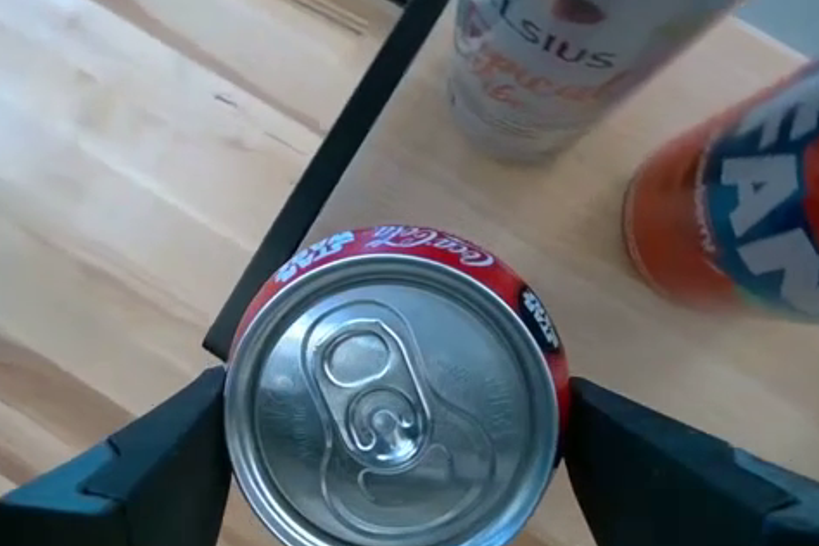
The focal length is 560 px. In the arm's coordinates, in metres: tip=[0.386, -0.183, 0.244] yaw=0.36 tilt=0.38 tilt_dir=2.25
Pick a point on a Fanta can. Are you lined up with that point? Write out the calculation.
Fanta can: at (764, 199)
Where the gripper would land: (411, 400)
Gap right in the picture ≈ 0.077 m
Gap up in the picture ≈ 0.042 m
Picture right, in the arm's axes = (cos(yaw), sin(yaw)) = (cos(0.36), sin(0.36)) = (0.936, 0.352)
Picture up, in the arm's axes = (-sin(yaw), cos(yaw)) = (-0.352, 0.936)
Move = gap right × picture right + gap up × picture up = 0.077 × (0.936, 0.352) + 0.042 × (-0.352, 0.936) = (0.057, 0.066) m
Target = tip + move = (0.386, -0.183) + (0.057, 0.066) = (0.443, -0.117) m
Distance to move = √(0.057² + 0.066²) = 0.087 m
Lined up (within 0.02 m)? 0.087 ≥ 0.02, so no
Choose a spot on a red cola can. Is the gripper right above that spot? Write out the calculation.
Red cola can: at (399, 389)
Where the gripper would land: (411, 400)
Gap right in the picture ≈ 0.000 m
Gap up in the picture ≈ 0.004 m
Picture right, in the arm's axes = (cos(yaw), sin(yaw)) = (cos(0.36), sin(0.36)) = (0.936, 0.352)
Picture up, in the arm's axes = (-sin(yaw), cos(yaw)) = (-0.352, 0.936)
Move = gap right × picture right + gap up × picture up = 0.000 × (0.936, 0.352) + 0.004 × (-0.352, 0.936) = (-0.001, 0.004) m
Target = tip + move = (0.386, -0.183) + (-0.001, 0.004) = (0.385, -0.179) m
Distance to move = √((-0.001)² + 0.004²) = 0.004 m
Lined up (within 0.02 m)? 0.004 < 0.02, so yes
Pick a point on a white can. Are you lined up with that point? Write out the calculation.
White can: at (560, 50)
Where the gripper would land: (411, 400)
Gap right in the picture ≈ 0.031 m
Gap up in the picture ≈ 0.070 m
Picture right, in the arm's axes = (cos(yaw), sin(yaw)) = (cos(0.36), sin(0.36)) = (0.936, 0.352)
Picture up, in the arm's axes = (-sin(yaw), cos(yaw)) = (-0.352, 0.936)
Move = gap right × picture right + gap up × picture up = 0.031 × (0.936, 0.352) + 0.070 × (-0.352, 0.936) = (0.004, 0.076) m
Target = tip + move = (0.386, -0.183) + (0.004, 0.076) = (0.390, -0.107) m
Distance to move = √(0.004² + 0.076²) = 0.076 m
Lined up (within 0.02 m)? 0.076 ≥ 0.02, so no
